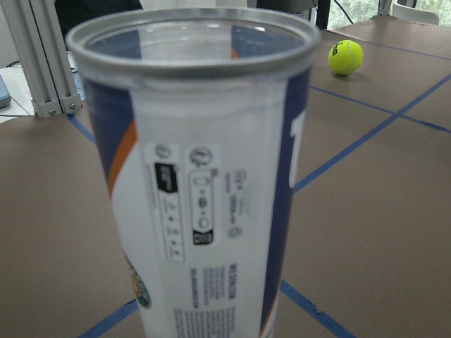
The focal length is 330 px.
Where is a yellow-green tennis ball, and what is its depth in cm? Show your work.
Location: (347, 53)
Edge pixels: (334, 46), (357, 68)
Size in pixels = sqrt((357 - 334)**2 + (68 - 46)**2) = 32 px
True size ~ 6.5 cm
Depth = focal length * true size / size in pixels = 330 * 6.5 / 32 = 67.0 cm
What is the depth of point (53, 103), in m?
0.512
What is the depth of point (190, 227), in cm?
9.9
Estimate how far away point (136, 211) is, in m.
0.104
